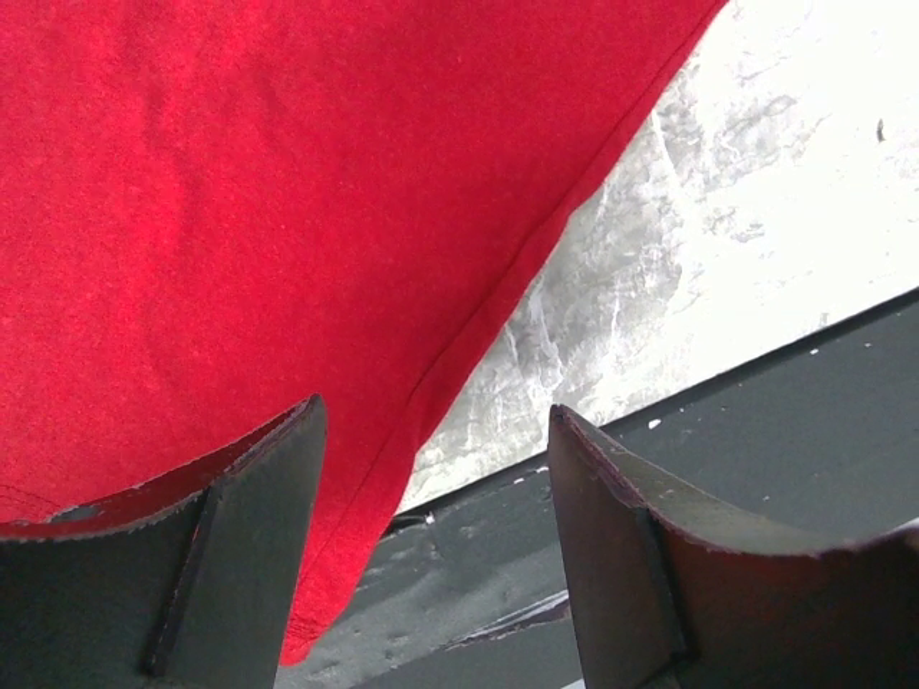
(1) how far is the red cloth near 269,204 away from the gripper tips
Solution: 9.5 centimeters
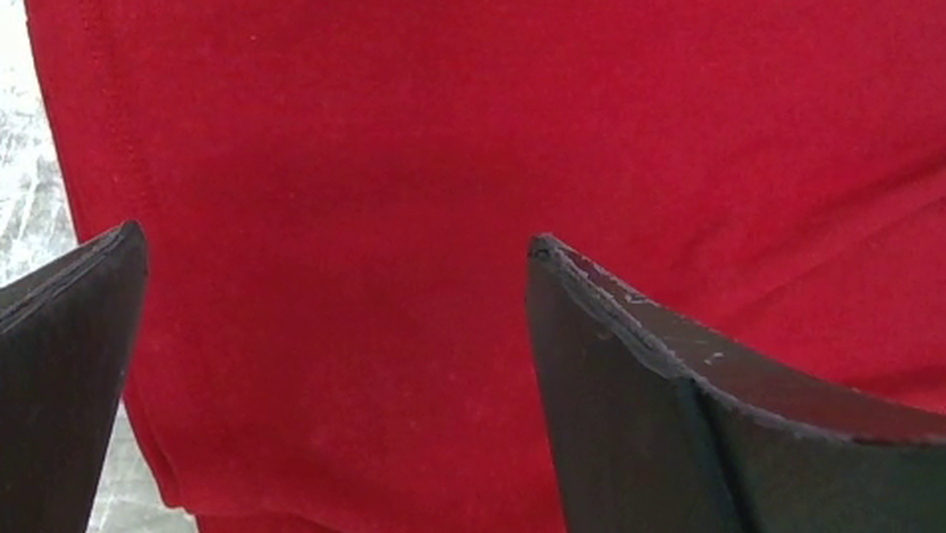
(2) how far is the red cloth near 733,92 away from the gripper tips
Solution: 22.7 centimeters
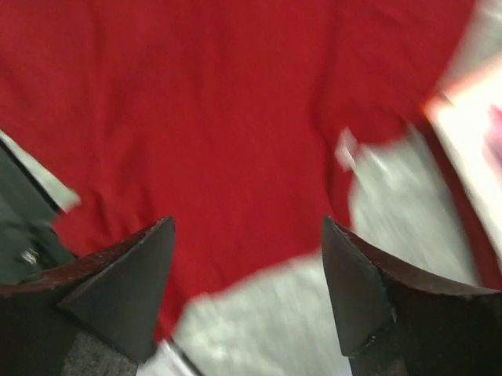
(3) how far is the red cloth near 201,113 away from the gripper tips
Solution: 19.9 centimeters
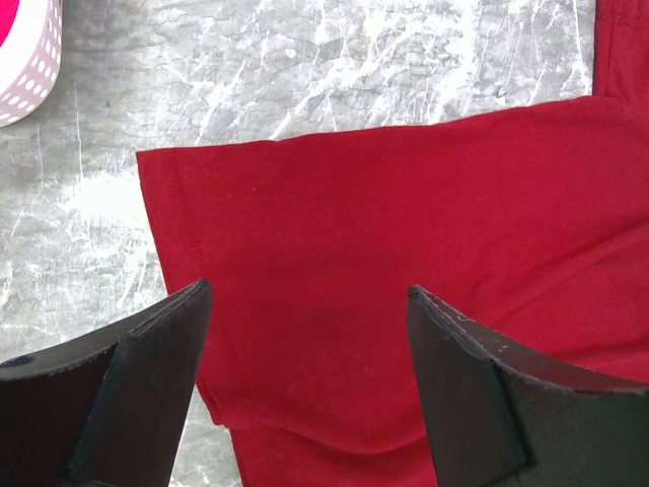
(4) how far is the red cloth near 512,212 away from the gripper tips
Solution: 24.4 centimeters
